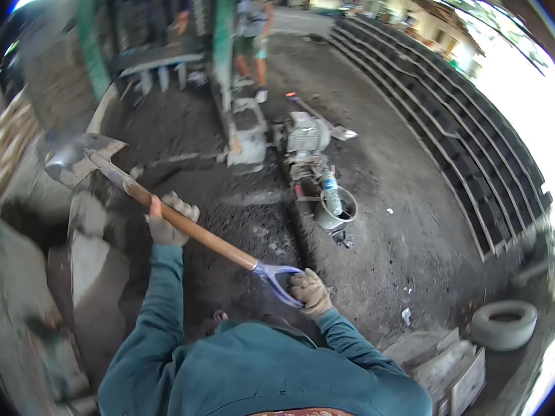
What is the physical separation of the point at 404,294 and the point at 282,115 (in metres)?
1.962

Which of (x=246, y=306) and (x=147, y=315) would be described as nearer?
(x=147, y=315)

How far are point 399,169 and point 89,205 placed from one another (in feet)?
8.705

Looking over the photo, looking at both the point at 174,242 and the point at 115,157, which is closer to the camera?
the point at 174,242

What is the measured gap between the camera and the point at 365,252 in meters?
1.433

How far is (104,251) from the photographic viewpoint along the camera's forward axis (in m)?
0.959

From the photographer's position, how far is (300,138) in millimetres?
1332

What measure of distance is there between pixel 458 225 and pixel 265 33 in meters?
2.866

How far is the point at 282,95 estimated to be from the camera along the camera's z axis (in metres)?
2.227

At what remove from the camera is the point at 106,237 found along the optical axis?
3.407 feet

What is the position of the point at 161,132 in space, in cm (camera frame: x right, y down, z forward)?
(-44.9, -29.3, 70.1)

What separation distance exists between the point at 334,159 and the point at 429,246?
1.195 meters

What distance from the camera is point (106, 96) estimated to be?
707mm

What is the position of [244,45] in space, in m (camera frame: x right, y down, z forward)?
(-0.330, -1.660, 1.694)

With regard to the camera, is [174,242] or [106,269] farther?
[106,269]

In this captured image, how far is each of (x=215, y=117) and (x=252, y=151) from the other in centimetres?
75.3

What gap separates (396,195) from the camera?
174.6 cm

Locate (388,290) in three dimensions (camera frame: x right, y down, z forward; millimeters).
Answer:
(783, 580, 1282)

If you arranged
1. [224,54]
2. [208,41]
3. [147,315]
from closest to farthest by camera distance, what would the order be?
[147,315]
[224,54]
[208,41]

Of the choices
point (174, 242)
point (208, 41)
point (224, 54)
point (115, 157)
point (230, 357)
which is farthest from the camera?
point (208, 41)

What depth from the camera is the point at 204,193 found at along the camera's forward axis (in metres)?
1.545

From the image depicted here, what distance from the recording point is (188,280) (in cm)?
138.5

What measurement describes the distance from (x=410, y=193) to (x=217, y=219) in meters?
1.766
